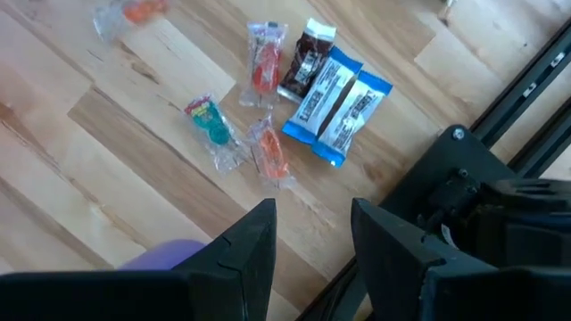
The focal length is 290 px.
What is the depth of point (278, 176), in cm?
27.6
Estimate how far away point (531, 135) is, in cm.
29.1
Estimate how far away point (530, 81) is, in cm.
27.2
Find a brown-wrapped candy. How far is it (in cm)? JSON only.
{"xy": [314, 45], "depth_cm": 26.5}
